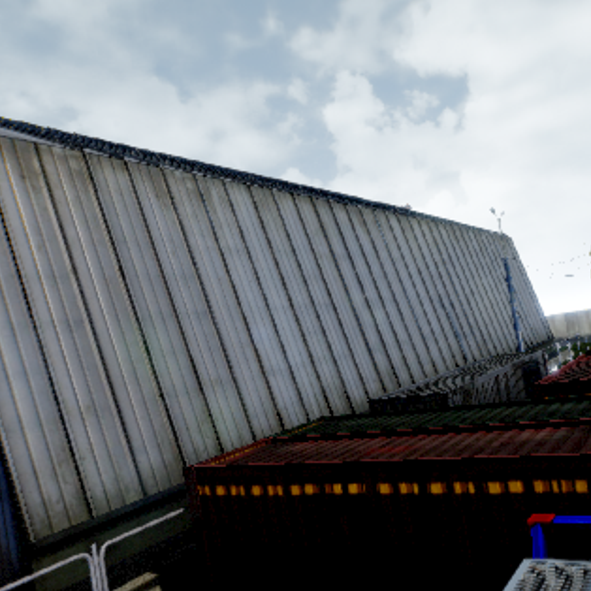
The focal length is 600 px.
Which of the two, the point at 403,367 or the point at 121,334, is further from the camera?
the point at 403,367

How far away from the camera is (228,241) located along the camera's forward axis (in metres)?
21.1

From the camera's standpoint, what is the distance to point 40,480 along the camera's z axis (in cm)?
1270

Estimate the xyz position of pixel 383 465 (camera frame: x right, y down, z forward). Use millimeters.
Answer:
(1409, 2727, 9379)

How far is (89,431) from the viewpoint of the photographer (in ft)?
46.0

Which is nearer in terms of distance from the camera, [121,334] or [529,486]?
[529,486]

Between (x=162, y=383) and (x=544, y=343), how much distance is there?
4000 centimetres

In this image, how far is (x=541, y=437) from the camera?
9559 millimetres

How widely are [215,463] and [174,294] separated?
6.91 meters

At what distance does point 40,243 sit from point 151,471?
20.4 ft

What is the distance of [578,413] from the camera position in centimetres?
1105

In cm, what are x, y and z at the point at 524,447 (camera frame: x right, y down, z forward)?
(358, 238, 911)

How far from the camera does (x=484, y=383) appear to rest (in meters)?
19.7

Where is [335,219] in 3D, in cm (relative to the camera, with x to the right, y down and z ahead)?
(194, -344, 2792)

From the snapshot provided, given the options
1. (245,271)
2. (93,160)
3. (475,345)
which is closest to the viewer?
(93,160)

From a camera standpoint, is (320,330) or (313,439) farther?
(320,330)

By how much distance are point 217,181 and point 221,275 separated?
4.00 meters

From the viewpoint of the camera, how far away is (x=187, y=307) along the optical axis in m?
18.2

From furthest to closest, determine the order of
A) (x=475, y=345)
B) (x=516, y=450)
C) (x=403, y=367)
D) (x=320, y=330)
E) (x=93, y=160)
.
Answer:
(x=475, y=345) > (x=403, y=367) > (x=320, y=330) > (x=93, y=160) > (x=516, y=450)

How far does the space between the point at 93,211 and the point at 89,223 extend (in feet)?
1.45

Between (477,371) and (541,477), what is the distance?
591 inches

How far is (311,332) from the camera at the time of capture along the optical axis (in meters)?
22.7

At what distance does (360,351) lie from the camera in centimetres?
2492
